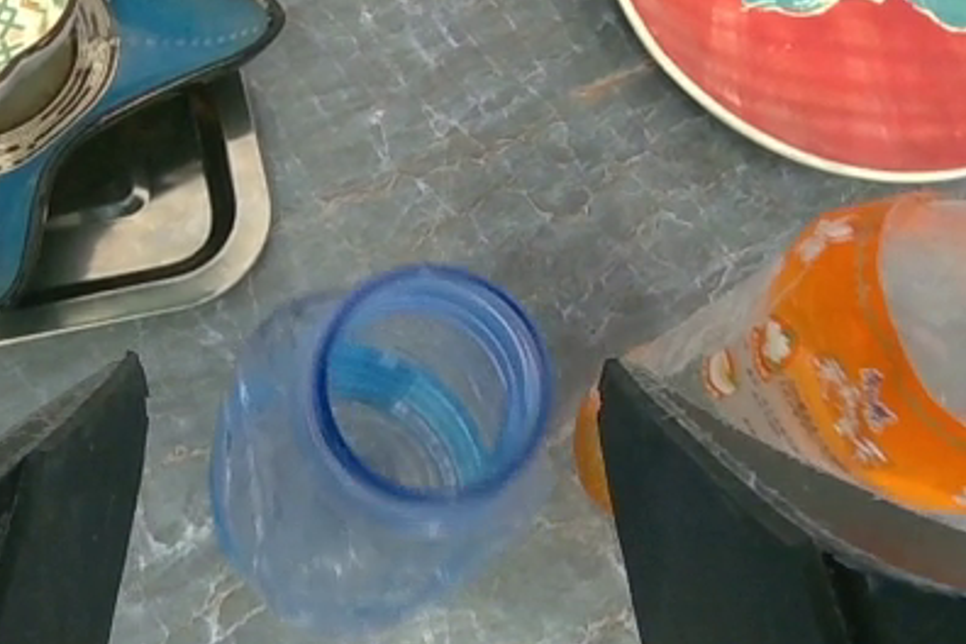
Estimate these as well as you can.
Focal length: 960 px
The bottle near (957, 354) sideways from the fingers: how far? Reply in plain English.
Centering the tool tip on the bottle near (957, 354) calls for a sideways translation of 99mm right.
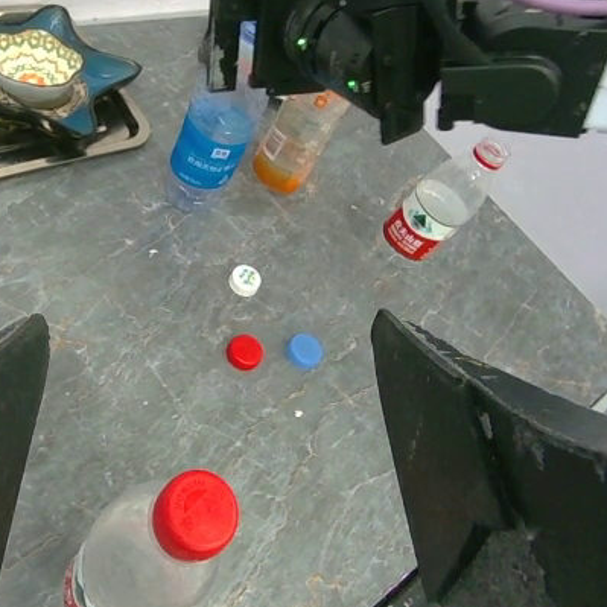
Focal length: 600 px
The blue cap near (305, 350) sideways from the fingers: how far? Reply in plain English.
Centering the tool tip on the blue cap near (305, 350) calls for a sideways translation of 83mm right.
